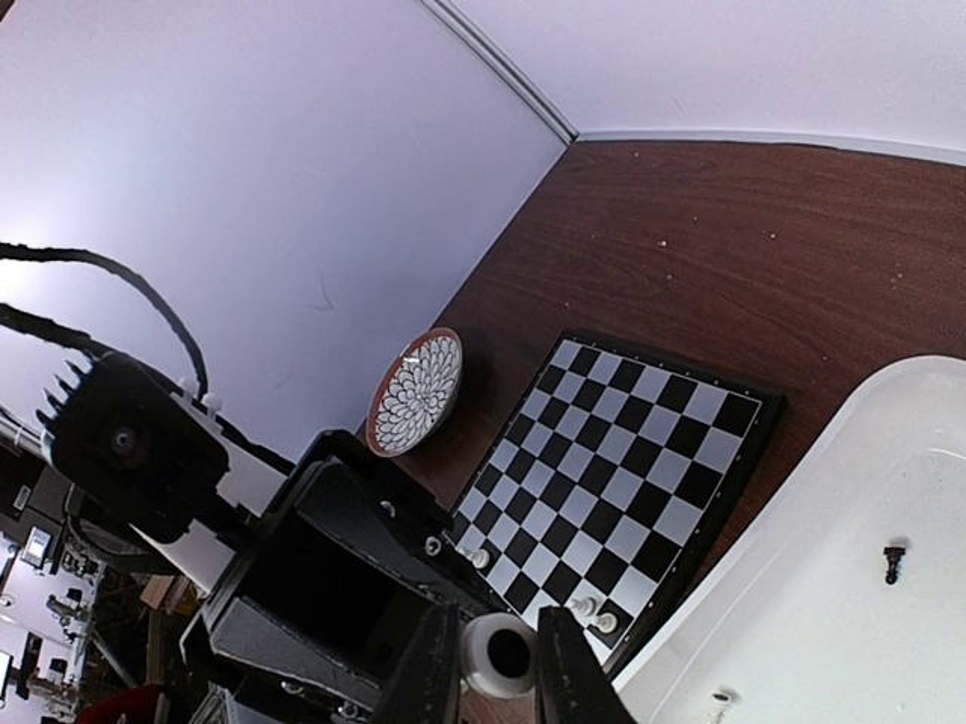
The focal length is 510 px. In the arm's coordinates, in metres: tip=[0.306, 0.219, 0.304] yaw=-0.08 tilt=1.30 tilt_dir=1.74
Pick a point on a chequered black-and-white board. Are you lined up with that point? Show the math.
Chequered black-and-white board: at (612, 478)
Going straight down, the gripper lands at: (795, 680)
Offset right in the picture ≈ -0.105 m
Offset up in the picture ≈ 0.203 m
Picture right, in the arm's axes = (cos(yaw), sin(yaw)) = (cos(-0.08), sin(-0.08)) = (0.997, -0.080)
Picture up, in the arm's axes = (-sin(yaw), cos(yaw)) = (0.080, 0.997)
Move = offset right × picture right + offset up × picture up = -0.105 × (0.997, -0.080) + 0.203 × (0.080, 0.997) = (-0.088, 0.211) m
Target = tip + move = (0.306, 0.219) + (-0.088, 0.211) = (0.218, 0.430) m
Length of the move = √((-0.088)² + 0.211²) = 0.229 m
Lined up (within 0.02 m)? 0.229 ≥ 0.02, so no
